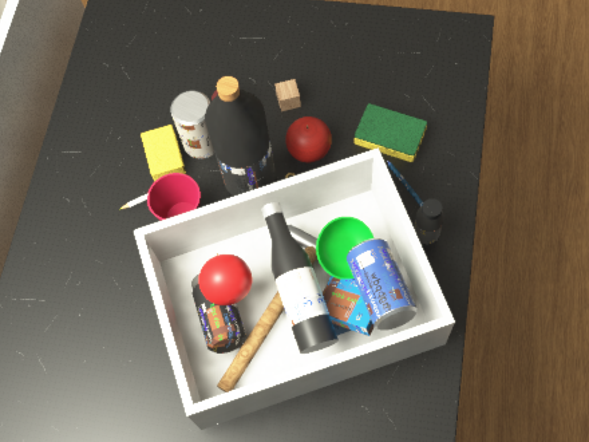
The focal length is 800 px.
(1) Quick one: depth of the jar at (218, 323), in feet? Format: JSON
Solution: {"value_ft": 4.0}
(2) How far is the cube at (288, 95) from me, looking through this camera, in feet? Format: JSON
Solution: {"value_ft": 4.6}
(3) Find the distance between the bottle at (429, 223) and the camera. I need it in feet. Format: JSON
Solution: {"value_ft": 4.1}
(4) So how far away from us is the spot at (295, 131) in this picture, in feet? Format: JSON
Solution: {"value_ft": 4.4}
